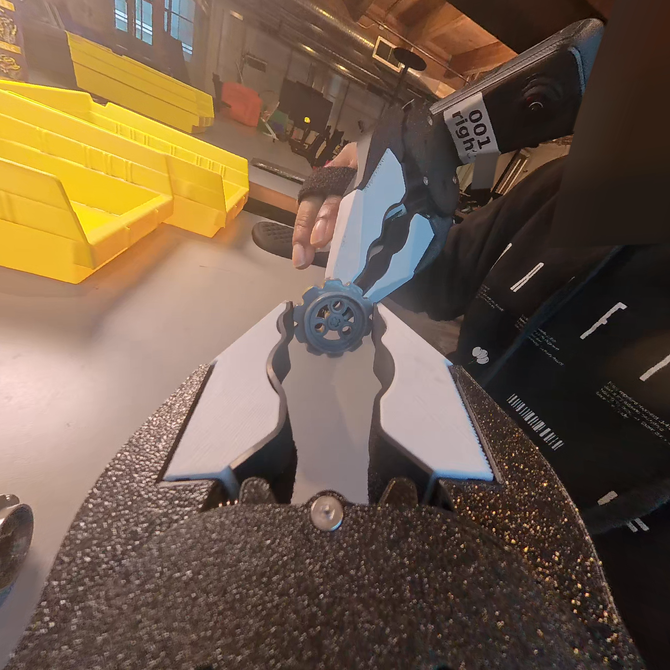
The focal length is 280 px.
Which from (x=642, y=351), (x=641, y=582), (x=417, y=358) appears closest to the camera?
(x=417, y=358)

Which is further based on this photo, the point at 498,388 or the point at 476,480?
the point at 498,388

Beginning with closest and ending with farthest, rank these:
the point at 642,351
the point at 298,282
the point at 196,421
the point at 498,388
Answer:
the point at 196,421 < the point at 642,351 < the point at 498,388 < the point at 298,282

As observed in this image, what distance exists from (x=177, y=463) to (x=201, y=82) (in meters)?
5.501

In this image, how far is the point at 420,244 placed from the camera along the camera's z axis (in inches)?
7.28

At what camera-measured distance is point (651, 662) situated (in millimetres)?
150

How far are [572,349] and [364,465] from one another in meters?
0.186

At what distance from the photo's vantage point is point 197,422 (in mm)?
74

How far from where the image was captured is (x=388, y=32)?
4.562 meters

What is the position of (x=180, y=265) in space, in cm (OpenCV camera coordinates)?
(-20.2, -9.2, 36.9)

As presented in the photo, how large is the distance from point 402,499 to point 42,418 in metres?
0.229

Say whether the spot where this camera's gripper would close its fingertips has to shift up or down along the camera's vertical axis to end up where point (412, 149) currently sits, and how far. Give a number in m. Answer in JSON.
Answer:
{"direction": "up", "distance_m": 0.100}

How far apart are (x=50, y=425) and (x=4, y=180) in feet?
0.614

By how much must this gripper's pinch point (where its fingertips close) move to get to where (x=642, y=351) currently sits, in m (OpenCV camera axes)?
(0.200, 0.025, 0.030)

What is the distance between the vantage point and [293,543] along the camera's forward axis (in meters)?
0.048

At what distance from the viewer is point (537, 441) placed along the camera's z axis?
21.9cm

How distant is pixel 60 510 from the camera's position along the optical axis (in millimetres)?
146

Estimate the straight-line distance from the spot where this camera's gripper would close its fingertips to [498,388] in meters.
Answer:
0.190

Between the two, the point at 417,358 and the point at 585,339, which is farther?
the point at 585,339

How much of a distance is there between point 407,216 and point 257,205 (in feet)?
1.822

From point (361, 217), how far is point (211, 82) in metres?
5.394

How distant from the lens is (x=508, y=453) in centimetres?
6.7

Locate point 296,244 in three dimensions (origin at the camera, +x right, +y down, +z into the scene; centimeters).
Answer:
(-2.5, -6.0, 18.7)

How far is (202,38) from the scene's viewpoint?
383.4 cm

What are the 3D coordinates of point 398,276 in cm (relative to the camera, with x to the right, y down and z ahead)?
(3.8, -3.5, 16.9)

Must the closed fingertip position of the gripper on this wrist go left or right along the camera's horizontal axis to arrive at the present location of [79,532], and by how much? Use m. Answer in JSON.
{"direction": "left", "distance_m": 0.050}

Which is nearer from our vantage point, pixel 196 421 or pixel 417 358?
pixel 196 421
